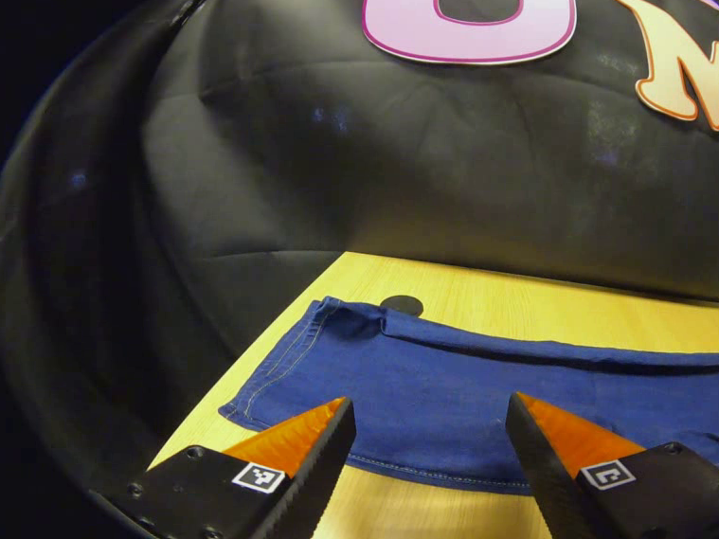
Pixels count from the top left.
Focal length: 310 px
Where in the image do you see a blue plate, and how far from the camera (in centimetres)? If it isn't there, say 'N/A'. N/A
